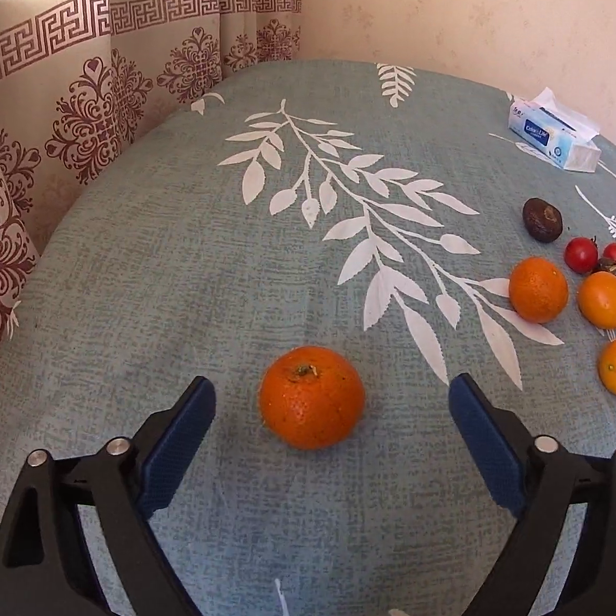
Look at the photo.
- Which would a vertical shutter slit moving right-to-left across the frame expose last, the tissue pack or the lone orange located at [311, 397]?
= the lone orange
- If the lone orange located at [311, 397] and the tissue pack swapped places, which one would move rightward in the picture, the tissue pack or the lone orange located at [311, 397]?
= the lone orange
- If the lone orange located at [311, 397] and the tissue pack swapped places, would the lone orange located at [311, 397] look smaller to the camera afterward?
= yes
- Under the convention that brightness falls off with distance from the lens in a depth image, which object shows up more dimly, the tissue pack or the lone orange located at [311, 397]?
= the tissue pack
